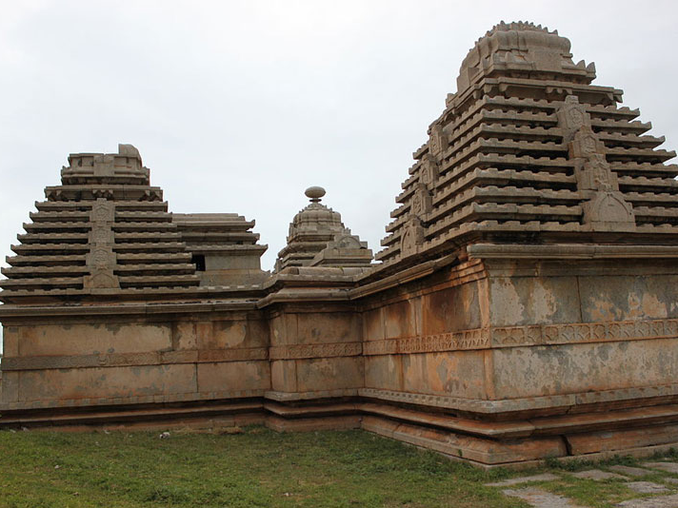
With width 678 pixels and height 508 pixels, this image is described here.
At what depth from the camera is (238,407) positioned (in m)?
15.4

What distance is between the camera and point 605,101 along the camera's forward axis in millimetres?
12584

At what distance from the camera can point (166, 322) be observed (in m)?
15.4

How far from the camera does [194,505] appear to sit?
7.77 meters

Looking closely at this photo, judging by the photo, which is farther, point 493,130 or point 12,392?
point 12,392

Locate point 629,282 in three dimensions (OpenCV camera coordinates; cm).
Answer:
(449, 43, 1037)

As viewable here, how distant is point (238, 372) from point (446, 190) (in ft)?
22.6

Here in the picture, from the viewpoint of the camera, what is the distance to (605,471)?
28.9ft

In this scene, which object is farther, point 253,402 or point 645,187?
point 253,402

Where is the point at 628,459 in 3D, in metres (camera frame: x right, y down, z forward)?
(4.01, 2.85, 9.31)

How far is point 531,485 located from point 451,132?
6682mm

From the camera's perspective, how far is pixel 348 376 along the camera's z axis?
47.3ft

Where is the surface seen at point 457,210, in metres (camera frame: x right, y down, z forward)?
(1.95, -0.71, 11.07)

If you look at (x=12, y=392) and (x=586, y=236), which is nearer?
(x=586, y=236)

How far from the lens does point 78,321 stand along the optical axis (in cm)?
1510

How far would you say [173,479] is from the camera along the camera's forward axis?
9241mm

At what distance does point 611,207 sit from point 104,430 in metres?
11.3

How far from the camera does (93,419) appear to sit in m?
14.8

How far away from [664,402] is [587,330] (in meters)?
1.64

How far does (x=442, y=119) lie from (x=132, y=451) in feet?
27.3

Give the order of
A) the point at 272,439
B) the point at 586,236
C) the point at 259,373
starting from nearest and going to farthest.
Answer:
the point at 586,236 < the point at 272,439 < the point at 259,373

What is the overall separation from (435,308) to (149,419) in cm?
750

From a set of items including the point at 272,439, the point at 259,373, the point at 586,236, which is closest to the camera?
the point at 586,236
